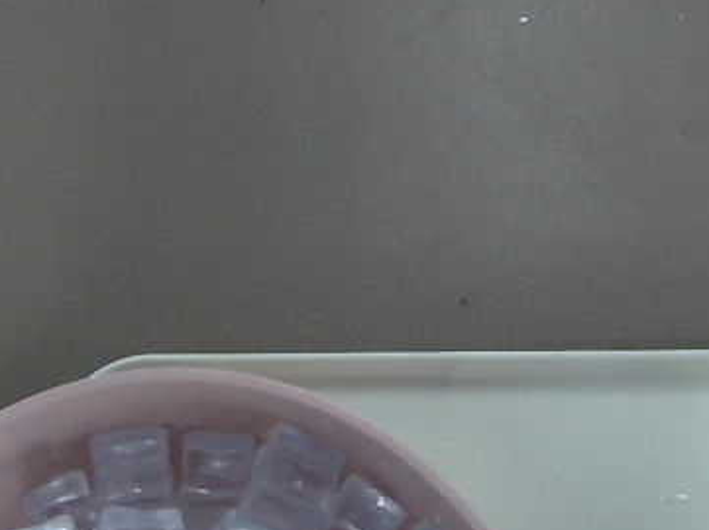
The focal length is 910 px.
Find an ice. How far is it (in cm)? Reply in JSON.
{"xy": [130, 458], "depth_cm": 26.5}
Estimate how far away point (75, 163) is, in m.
0.374
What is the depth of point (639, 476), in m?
0.315
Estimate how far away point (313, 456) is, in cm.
25.7
